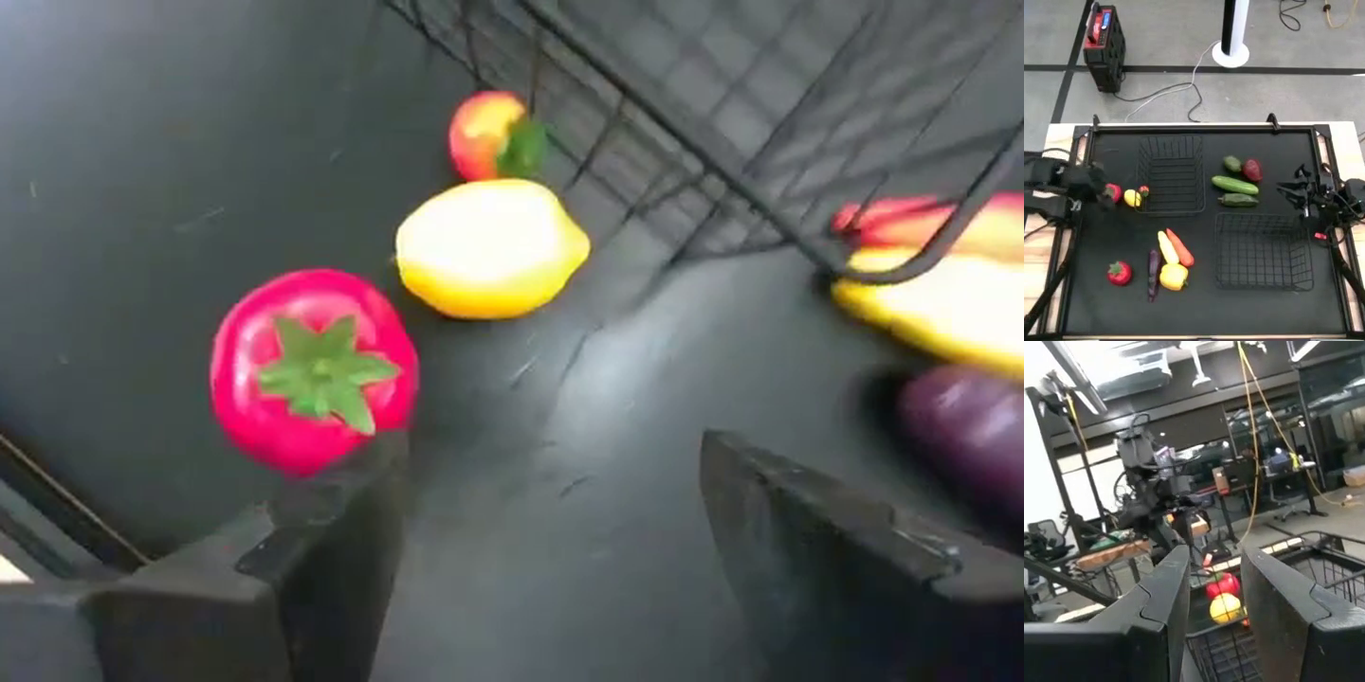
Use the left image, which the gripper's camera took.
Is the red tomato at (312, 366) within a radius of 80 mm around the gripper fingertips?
No.
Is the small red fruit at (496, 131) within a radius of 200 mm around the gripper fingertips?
Yes.
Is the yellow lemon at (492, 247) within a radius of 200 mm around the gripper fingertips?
Yes.
